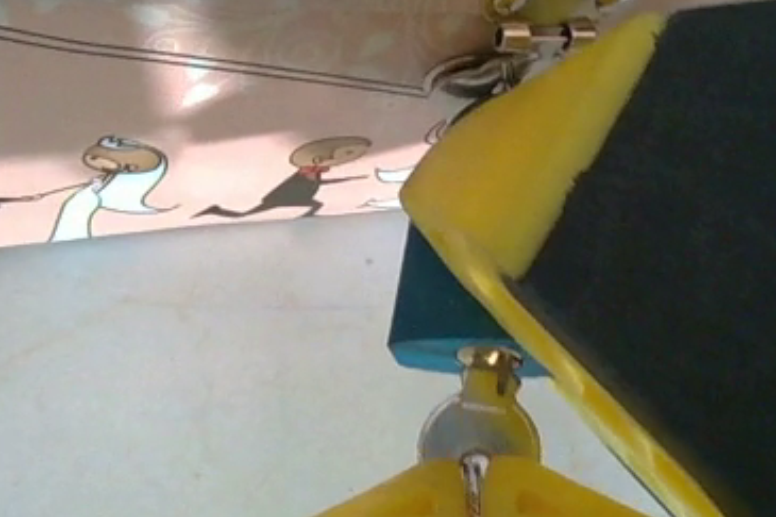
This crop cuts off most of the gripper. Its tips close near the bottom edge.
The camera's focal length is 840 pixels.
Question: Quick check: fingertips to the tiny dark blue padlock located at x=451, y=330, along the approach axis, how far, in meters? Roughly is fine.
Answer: 0.01 meters

